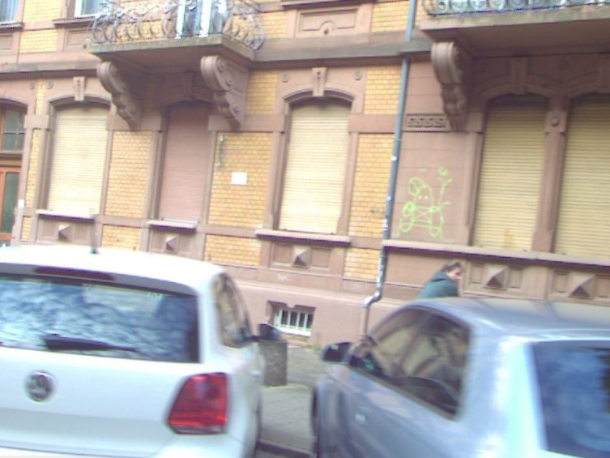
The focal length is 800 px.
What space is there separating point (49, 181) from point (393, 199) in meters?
7.77

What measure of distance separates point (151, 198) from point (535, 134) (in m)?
6.97

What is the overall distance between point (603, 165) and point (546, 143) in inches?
33.4

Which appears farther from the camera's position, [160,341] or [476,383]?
[160,341]

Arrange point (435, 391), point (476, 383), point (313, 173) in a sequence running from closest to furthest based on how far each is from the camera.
point (476, 383) < point (435, 391) < point (313, 173)

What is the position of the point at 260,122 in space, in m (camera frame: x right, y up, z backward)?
(-0.76, 1.73, -13.72)

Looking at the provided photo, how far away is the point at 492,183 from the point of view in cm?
1170

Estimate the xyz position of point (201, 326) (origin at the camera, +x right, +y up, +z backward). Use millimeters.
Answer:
(-433, -392, -3318)

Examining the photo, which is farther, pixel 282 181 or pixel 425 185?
pixel 282 181

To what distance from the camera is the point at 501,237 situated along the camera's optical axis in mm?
11579

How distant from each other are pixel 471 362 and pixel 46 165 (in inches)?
578

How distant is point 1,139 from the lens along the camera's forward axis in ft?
57.3

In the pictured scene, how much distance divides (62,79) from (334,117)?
6217 mm

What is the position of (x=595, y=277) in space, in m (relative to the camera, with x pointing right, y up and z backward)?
(3.83, -0.62, -10.65)

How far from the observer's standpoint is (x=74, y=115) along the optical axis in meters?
16.3

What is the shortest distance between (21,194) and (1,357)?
1418 centimetres

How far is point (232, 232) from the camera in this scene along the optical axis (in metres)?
13.8

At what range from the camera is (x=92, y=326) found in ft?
11.3

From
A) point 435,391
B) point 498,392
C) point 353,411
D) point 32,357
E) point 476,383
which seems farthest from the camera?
point 353,411

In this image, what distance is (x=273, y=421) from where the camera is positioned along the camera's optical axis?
275 inches

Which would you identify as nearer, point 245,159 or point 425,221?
point 425,221

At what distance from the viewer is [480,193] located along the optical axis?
11670 mm

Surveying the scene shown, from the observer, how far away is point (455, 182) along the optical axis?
463 inches
